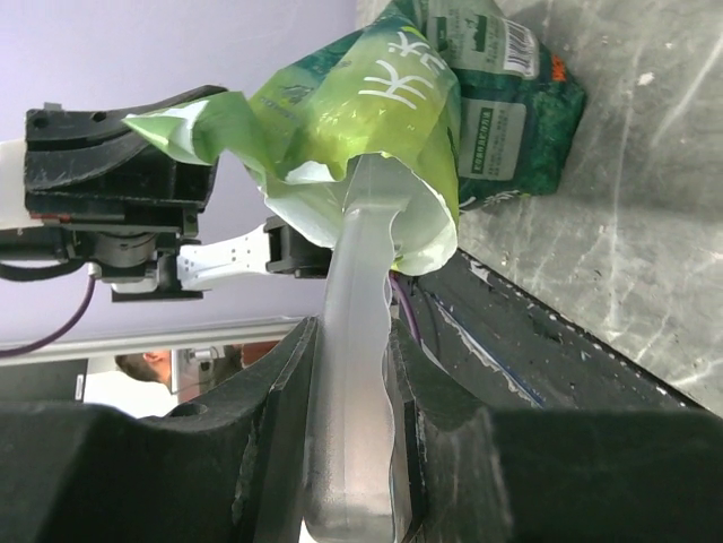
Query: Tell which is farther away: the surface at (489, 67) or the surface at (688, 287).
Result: The surface at (489, 67)
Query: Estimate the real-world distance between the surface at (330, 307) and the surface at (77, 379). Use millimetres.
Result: 978 mm
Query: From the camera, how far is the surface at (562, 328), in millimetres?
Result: 274 mm
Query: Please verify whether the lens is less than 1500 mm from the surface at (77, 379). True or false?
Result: True
